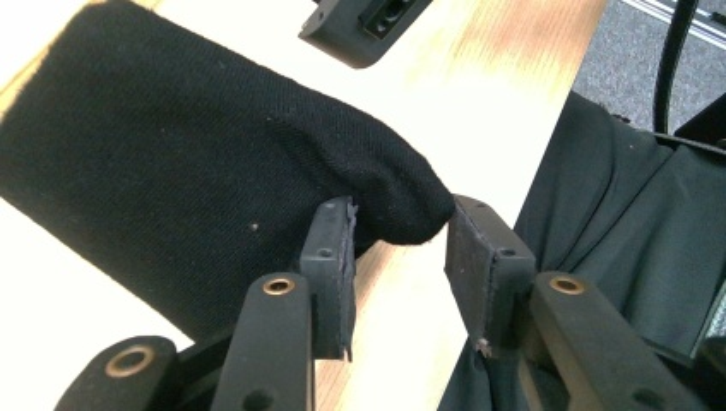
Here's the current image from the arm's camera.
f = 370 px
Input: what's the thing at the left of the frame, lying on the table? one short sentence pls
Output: It's a piece of black fabric.
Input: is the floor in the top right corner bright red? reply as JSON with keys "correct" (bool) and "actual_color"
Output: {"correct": false, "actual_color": "grey"}
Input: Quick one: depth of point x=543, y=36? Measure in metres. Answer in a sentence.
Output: Relative to the camera, point x=543, y=36 sits at a depth of 0.171 m.
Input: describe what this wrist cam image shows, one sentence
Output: A dark two-fingered gripper is at the edge of a black piece of fabric on a light wooden table, with dark fabric and a grey floor visible off to the right.
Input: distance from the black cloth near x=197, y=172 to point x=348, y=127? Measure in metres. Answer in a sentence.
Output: The distance separating the black cloth near x=197, y=172 and point x=348, y=127 is roughly 0.047 m.
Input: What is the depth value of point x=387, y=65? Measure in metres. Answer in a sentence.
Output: From the viewpoint of this photo, point x=387, y=65 is 0.160 m away.
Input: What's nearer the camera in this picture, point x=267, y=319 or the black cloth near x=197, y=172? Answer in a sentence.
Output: Between point x=267, y=319 and the black cloth near x=197, y=172, the lens is nearest to point x=267, y=319.
